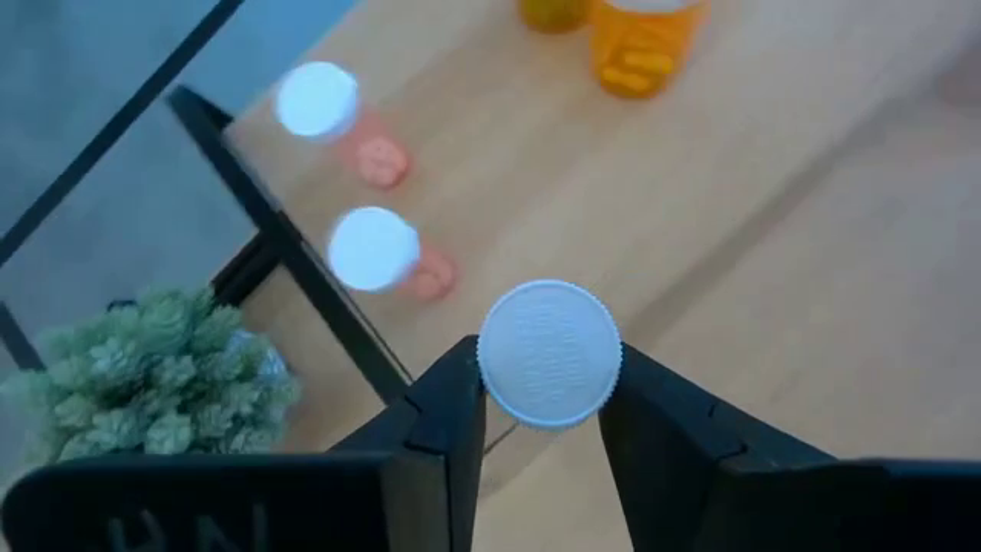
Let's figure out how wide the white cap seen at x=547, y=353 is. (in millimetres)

roughly 26 mm

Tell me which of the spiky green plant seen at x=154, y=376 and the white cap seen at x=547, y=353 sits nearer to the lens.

the white cap

